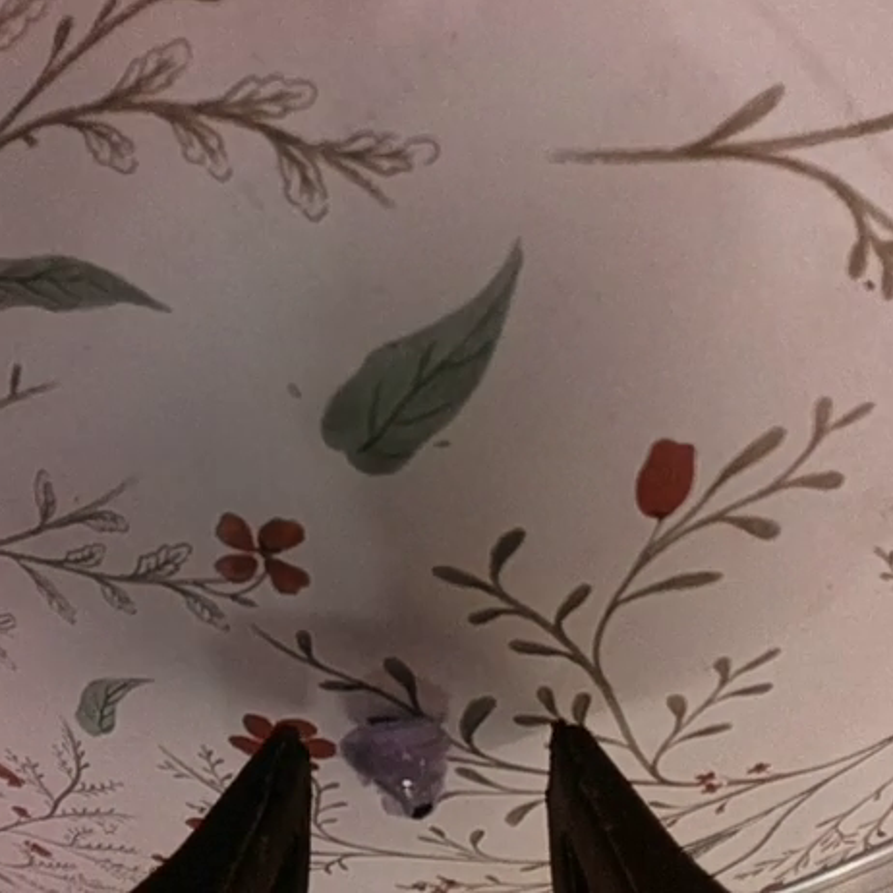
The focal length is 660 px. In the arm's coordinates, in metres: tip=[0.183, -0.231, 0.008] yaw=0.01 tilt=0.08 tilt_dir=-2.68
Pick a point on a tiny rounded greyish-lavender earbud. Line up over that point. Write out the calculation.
Tiny rounded greyish-lavender earbud: pixel (397, 756)
Going straight down, the gripper lands at: (430, 738)
Gap right in the image ≈ -0.006 m
Gap up in the image ≈ -0.003 m
Image right, in the arm's axes = (cos(yaw), sin(yaw)) = (cos(0.01), sin(0.01)) = (1.000, 0.010)
Image up, in the arm's axes = (-sin(yaw), cos(yaw)) = (-0.010, 1.000)
Move = gap right × image right + gap up × image up = -0.006 × (1.000, 0.010) + (-0.003) × (-0.010, 1.000) = (-0.006, -0.003) m
Goal = tip + move = (0.183, -0.231) + (-0.006, -0.003) = (0.177, -0.234) m
Distance to move = √((-0.006)² + (-0.003)²) = 0.007 m
Lined up before moving (within 0.02 m)? 0.007 < 0.02, so yes
